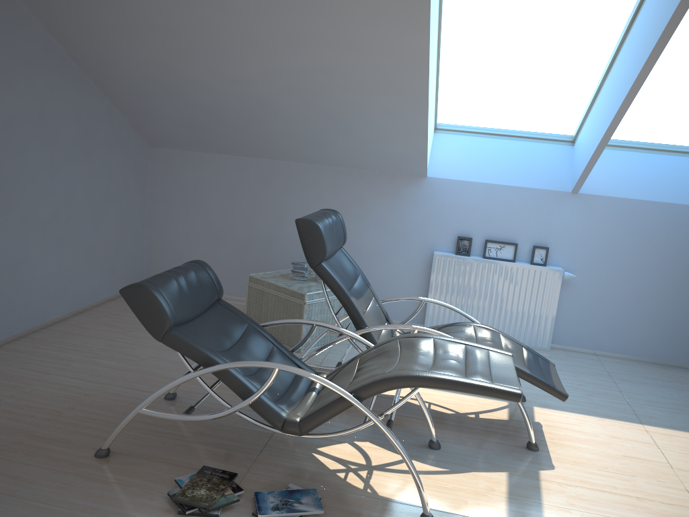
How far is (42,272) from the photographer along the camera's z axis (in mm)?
4821

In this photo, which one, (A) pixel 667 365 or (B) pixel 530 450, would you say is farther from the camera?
(A) pixel 667 365

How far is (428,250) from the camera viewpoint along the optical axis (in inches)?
230

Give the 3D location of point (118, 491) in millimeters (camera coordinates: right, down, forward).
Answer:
(-1084, 1116, 2865)

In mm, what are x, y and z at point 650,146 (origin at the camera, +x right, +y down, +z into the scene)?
(2850, -1042, 5548)

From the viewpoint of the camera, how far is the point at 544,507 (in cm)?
309

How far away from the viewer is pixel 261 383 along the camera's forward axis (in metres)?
3.14

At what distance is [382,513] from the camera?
2900 millimetres

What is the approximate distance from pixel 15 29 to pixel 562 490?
4636mm

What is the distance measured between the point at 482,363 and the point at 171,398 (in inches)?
79.5

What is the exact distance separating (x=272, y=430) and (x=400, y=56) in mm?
2577

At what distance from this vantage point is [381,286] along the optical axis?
599 cm

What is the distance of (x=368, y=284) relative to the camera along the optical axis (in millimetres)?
4410

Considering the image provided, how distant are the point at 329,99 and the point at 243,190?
1740mm

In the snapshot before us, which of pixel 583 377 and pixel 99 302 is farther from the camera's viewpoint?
pixel 99 302

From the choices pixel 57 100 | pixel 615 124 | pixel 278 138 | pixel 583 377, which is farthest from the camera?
pixel 278 138

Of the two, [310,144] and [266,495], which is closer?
[266,495]

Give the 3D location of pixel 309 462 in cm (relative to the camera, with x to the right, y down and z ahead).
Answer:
(-19, 112, 329)

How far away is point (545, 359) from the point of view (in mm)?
4240

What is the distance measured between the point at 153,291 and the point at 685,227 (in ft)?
15.4

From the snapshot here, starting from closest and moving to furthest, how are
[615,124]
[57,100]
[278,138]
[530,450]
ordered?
1. [530,450]
2. [615,124]
3. [57,100]
4. [278,138]

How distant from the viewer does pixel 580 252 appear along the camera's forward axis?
5.57 metres

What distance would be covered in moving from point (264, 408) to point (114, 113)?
372 centimetres
